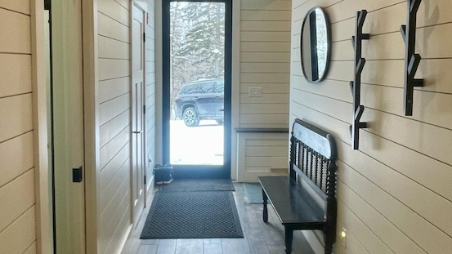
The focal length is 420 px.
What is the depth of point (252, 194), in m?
4.92
